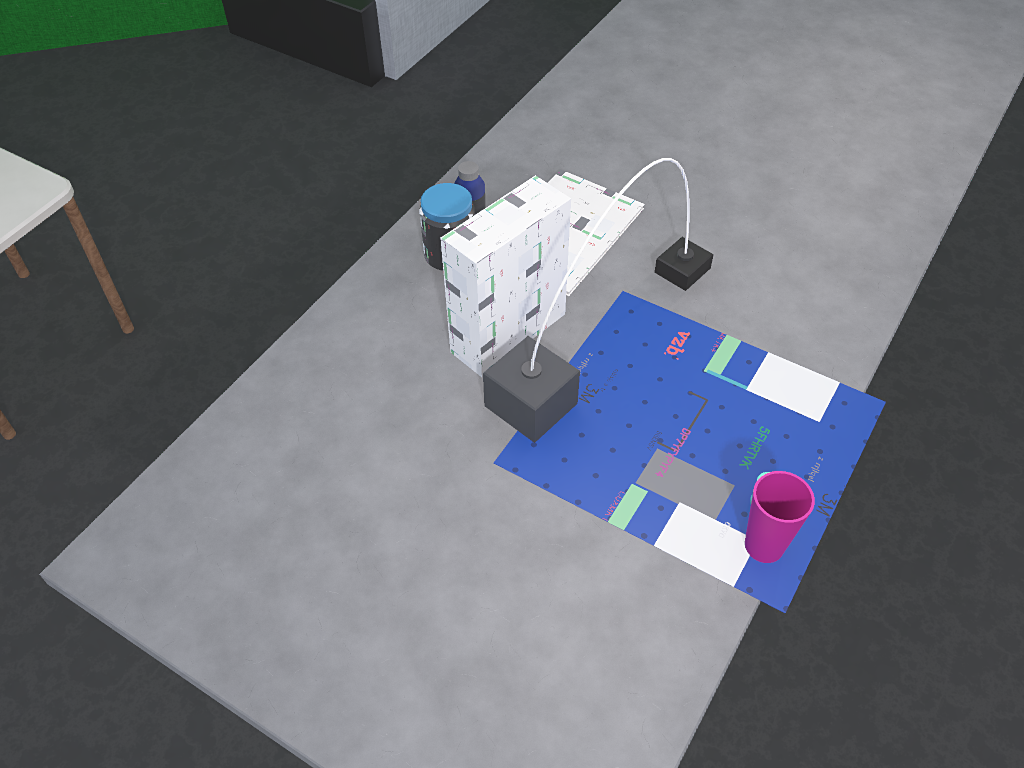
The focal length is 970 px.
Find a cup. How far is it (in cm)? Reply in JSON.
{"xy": [781, 504], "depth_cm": 113.6}
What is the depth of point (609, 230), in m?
1.498
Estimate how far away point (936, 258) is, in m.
2.601
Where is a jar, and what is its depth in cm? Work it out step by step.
Position in the image: (442, 217)
Opposite edges: (423, 248), (459, 185)
Apparent size = √((459 − 423)² + (248 − 185)²) = 73 px
Physical size ≈ 10.6 cm
Distance from the camera = focal length × physical size ÷ apparent size = 970 × 10.6 ÷ 73 = 140.8 cm
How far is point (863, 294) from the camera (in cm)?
142.4
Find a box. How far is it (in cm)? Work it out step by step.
Position in the image: (506, 272)
Opposite edges: (447, 317), (569, 226)
Apparent size = √((569 − 447)² + (317 − 226)²) = 152 px
Physical size ≈ 19.9 cm
Distance from the camera = focal length × physical size ÷ apparent size = 970 × 19.9 ÷ 152 = 127.0 cm
